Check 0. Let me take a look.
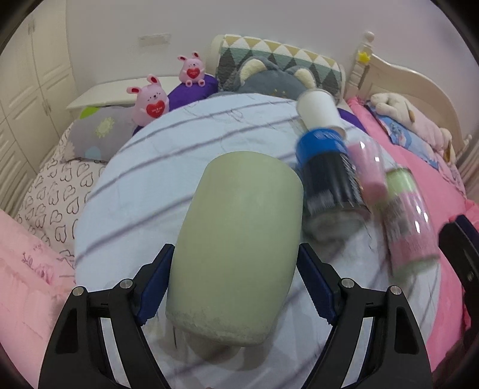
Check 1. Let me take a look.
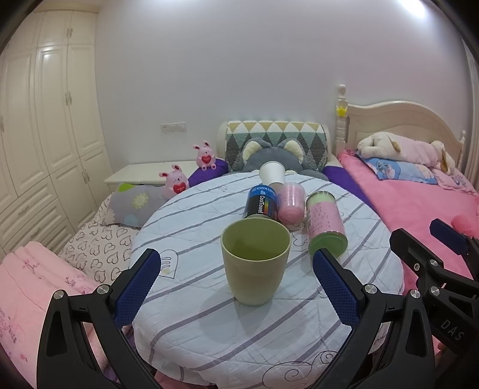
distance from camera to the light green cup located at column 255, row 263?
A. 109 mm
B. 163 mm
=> B
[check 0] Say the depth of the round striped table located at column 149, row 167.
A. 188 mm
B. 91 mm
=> A
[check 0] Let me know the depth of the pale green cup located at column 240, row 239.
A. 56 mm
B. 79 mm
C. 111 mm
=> B
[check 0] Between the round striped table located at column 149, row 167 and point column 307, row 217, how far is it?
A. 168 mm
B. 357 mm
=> A
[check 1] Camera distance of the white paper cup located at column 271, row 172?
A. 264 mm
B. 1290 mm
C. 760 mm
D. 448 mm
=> D
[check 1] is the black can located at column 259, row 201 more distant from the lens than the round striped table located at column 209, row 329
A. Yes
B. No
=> A
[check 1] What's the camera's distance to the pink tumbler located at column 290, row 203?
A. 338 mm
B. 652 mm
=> A
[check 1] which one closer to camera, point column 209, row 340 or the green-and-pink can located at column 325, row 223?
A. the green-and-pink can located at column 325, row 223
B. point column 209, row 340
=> B
